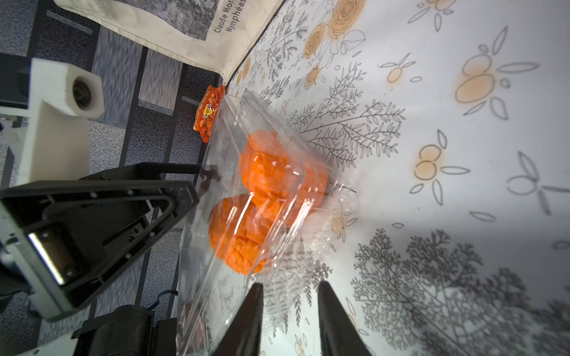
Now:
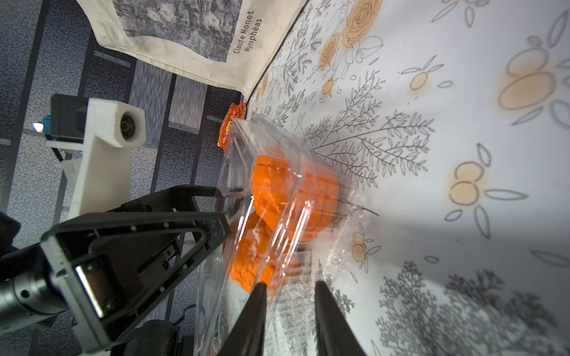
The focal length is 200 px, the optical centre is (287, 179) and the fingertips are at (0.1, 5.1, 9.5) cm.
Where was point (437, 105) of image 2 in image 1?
[408, 97]
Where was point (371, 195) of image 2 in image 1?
[350, 174]
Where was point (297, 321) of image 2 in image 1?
[279, 299]
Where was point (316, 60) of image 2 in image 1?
[301, 48]
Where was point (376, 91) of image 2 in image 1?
[358, 82]
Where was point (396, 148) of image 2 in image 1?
[373, 133]
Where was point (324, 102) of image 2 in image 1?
[309, 89]
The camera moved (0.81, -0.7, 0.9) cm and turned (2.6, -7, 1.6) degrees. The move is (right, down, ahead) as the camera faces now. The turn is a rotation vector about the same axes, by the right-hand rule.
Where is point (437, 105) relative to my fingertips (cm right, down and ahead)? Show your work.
Match in image 1: (408, 97)
Lens distortion: small
Corrected for the turn = (408, 97) rotated by (-2.6, 7, -1.6) degrees = (439, 97)
Disparity in y = 97 - 105 = -8 px, too small to triangulate
Depth ≈ 9.3 cm
Right of the camera ≈ 7.0 cm
Down from the camera ≈ -3.2 cm
From the fingertips = (right, down, depth) - fingertips = (7.0, -3.2, 9.3) - (0.1, 5.1, 9.5) = (6.9, -8.3, -0.2) cm
If I closed now, would that point be between the fingertips? no
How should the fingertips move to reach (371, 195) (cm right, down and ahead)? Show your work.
Match in image 1: (350, 174)
Lens distortion: small, but non-square pixels can throw off triangulation
Depth ≈ 11.8 cm
Right of the camera = (x - centre x) × depth / focal length = (371 - 287) × 11.8 / 200 = 5.0 cm
Down from the camera = (y - centre y) × depth / focal length = (195 - 179) × 11.8 / 200 = 0.9 cm
From the fingertips = (right, down, depth) - fingertips = (5.0, 0.9, 11.8) - (0.1, 5.1, 9.5) = (4.9, -4.2, 2.3) cm
If I closed now, would that point be between the fingertips? no
